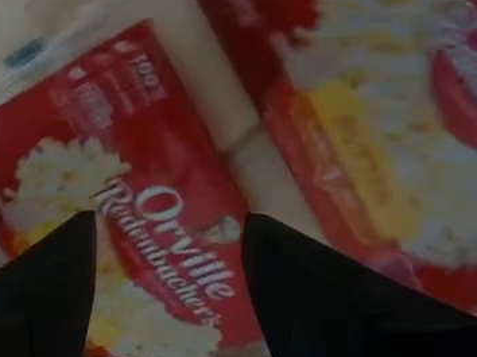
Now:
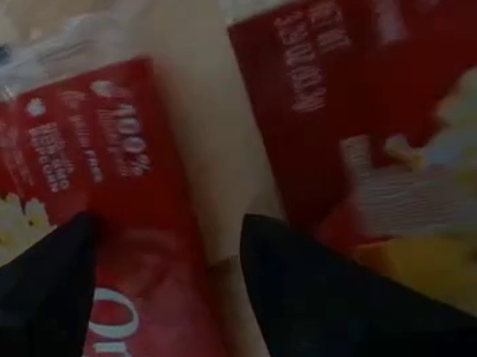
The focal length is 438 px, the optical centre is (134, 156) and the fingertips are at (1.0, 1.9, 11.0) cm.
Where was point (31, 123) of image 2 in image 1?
[76, 84]
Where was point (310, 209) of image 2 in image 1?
[261, 84]
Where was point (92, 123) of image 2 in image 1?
[119, 72]
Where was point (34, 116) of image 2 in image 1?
[77, 79]
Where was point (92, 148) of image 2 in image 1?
[122, 91]
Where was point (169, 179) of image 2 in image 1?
[180, 97]
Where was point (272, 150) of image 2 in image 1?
[236, 55]
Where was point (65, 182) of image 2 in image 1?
[108, 120]
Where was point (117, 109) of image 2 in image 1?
[135, 58]
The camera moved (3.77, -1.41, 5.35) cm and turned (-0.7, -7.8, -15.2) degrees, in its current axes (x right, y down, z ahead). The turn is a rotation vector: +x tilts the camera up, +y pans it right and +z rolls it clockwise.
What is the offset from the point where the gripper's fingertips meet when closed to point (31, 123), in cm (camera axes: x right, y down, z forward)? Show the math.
Match in image 1: (76, 84)
Lens distortion: small
With the camera's turn undone = (76, 84) rotated by (0.7, 7.8, 15.2) degrees = (157, 74)
Shift in x = 157 − 31 = 126 px
Pixels from centre = 157 − 134 = 23 px
Depth = (focal length × move right − pixels from centre × move ahead) / shift = (438 × 3.77 − 23 × 5.35) / 126 = (1651.26 − 123.05) / 126 = 1528.21 / 126 = 12.1 cm
Right of the camera = (x − centre x) × depth / focal length = (31 − 134) × 12.1 / 438 = -2.8 cm
Down from the camera = (y − centre y) × depth / focal length = (123 − 156) × 12.1 / 438 = -0.9 cm
Offset = (right, down, depth) − fingertips = (-2.8, -0.9, 12.1) − (1.0, 1.9, 11.0) = (-3.8, -2.8, 1.1) cm
Is that point where the fingertips would close? no
